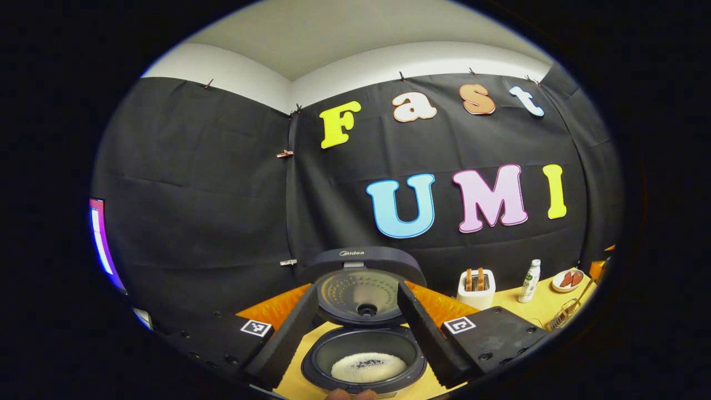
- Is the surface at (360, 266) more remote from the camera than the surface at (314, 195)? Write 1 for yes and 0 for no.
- 0
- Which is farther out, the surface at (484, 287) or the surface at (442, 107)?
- The surface at (442, 107).
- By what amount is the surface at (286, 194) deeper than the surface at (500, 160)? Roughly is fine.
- Around 45 centimeters.
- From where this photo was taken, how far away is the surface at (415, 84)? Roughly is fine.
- Around 82 centimeters.
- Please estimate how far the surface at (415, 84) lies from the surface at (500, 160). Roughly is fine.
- Around 72 centimeters.
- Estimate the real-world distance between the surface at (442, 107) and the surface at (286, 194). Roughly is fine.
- Around 108 centimeters.
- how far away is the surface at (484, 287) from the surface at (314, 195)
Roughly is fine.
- Around 94 centimeters.
